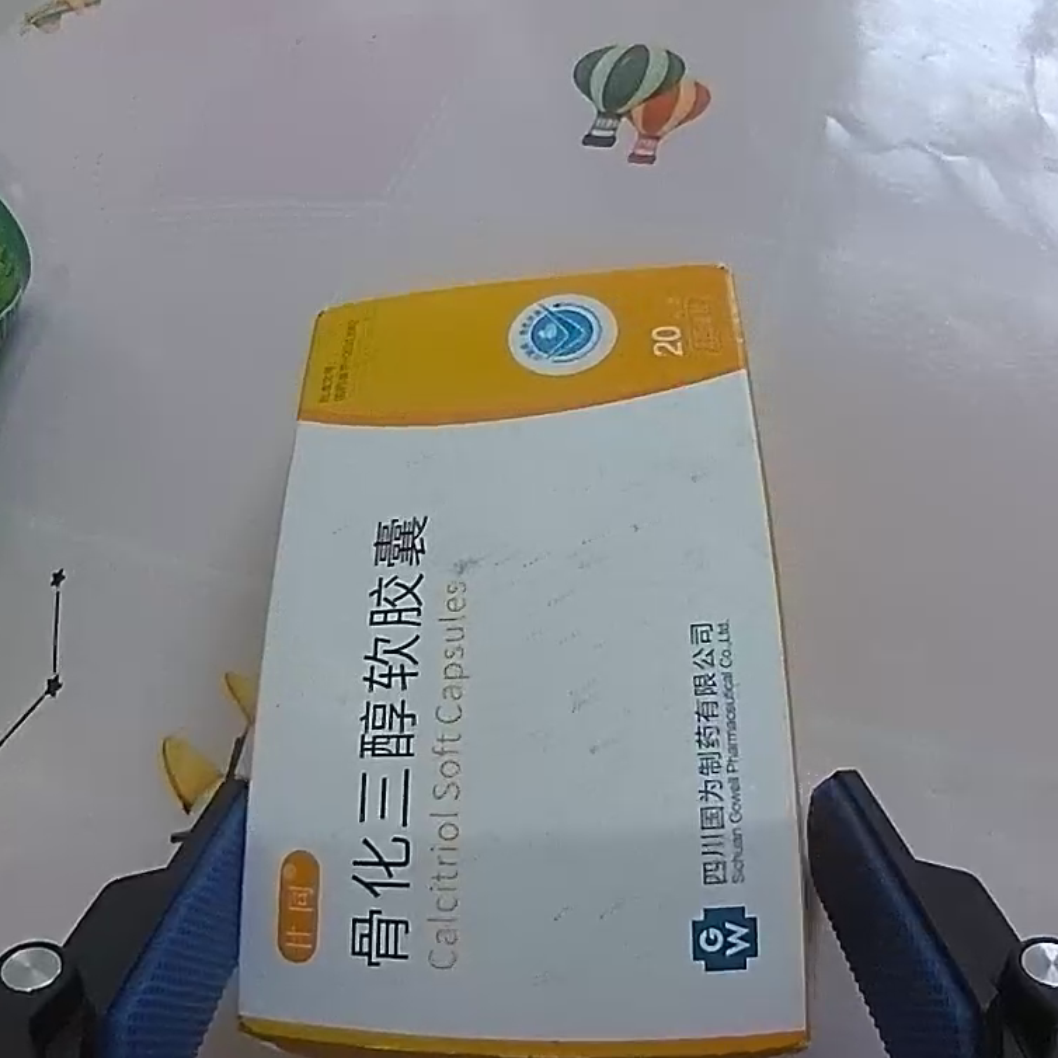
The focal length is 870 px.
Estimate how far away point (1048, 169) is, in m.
0.166
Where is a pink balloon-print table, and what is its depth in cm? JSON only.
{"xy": [1015, 383], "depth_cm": 14.5}
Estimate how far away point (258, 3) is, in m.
0.249
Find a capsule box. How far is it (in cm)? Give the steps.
Position in the image: (538, 650)
Endpoints: (263, 678), (786, 661)
Span in the image = √((786 − 263)² + (678 − 661)²) = 523 px
Real span ≈ 6.6 cm
Depth = focal length × real span ÷ span in the image = 870 × 6.6 ÷ 523 = 11.0 cm
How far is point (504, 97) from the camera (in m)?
0.199
